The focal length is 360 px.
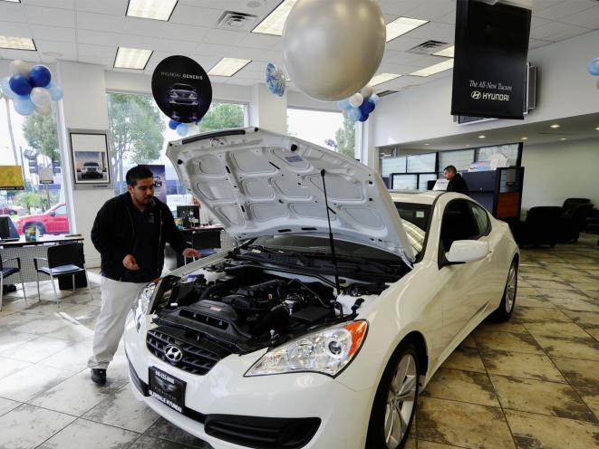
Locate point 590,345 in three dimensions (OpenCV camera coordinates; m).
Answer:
(2.36, 0.98, 3.00)

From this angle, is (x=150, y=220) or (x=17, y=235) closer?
(x=150, y=220)

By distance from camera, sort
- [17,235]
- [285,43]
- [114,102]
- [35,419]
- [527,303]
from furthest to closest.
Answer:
[114,102], [17,235], [527,303], [285,43], [35,419]

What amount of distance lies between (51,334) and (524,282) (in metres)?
5.53

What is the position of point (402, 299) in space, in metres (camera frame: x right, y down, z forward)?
(0.47, 0.34, 1.67)

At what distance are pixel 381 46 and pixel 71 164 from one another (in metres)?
5.84

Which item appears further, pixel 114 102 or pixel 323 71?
pixel 114 102

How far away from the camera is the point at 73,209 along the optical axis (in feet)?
20.6

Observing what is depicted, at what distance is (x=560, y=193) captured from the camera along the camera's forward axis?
11.4m

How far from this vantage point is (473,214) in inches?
112

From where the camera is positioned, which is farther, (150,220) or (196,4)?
(196,4)

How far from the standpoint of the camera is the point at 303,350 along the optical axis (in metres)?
1.41

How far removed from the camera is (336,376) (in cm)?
132

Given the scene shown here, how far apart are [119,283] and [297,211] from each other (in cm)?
129

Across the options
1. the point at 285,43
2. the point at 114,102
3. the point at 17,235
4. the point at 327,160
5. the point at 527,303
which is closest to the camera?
the point at 327,160

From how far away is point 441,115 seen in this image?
8.16 meters

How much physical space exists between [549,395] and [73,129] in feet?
23.5

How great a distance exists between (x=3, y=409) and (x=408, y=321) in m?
2.40

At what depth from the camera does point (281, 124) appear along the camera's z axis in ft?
27.1

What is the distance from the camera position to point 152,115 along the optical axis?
7308 mm

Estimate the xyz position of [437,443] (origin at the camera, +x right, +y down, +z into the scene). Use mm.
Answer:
(689, 1097, 1831)

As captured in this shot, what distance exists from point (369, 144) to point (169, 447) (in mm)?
9568

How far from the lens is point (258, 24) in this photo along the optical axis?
4.94 m
